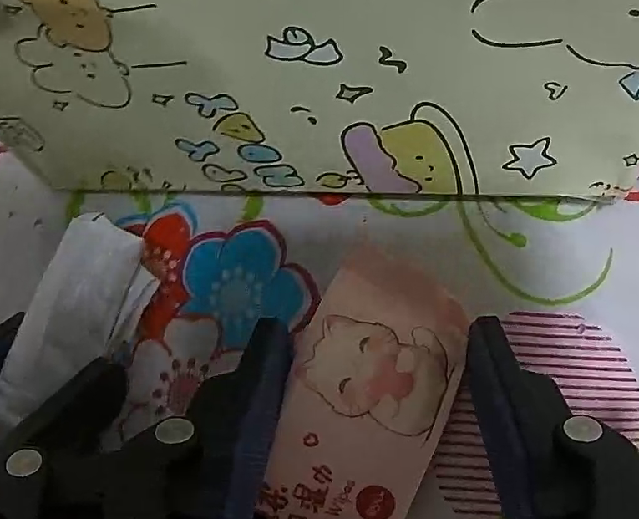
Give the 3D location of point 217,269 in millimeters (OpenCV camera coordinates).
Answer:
(-29, 3, 147)

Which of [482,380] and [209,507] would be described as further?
[482,380]

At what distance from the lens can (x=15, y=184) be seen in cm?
17.6

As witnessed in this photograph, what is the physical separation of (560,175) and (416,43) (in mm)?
59

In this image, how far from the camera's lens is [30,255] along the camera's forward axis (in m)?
0.160

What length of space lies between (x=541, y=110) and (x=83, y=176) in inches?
5.31

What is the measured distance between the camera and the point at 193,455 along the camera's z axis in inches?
3.10

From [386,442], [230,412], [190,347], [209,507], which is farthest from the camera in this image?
[190,347]

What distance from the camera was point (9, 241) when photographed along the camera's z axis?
0.163 m

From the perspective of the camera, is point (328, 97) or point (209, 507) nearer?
point (209, 507)

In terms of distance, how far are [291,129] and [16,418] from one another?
104 mm

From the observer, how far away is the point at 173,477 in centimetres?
7.4

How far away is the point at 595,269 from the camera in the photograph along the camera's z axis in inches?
5.11

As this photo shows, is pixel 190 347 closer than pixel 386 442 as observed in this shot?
No

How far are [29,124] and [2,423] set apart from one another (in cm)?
8.1

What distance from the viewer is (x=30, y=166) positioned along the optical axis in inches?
5.89

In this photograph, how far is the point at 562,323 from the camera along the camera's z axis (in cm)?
12.5

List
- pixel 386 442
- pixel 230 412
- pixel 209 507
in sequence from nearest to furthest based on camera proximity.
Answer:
pixel 209 507 < pixel 230 412 < pixel 386 442

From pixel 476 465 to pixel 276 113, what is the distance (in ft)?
0.311

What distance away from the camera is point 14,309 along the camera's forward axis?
0.151 m

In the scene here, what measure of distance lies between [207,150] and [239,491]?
0.085 metres

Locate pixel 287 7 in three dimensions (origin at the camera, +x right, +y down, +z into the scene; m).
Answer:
(-0.006, -0.044, 0.083)

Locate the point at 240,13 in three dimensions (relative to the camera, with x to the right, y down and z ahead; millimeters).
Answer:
(-15, -44, 85)
